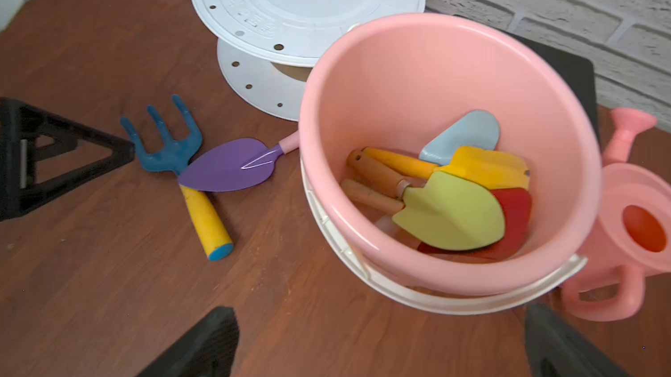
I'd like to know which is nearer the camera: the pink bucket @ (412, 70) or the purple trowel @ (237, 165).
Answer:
the pink bucket
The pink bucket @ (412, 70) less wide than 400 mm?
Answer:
yes
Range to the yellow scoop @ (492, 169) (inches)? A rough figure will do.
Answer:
around 11 in
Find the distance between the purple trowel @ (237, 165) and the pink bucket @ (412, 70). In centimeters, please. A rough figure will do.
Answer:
around 24 cm
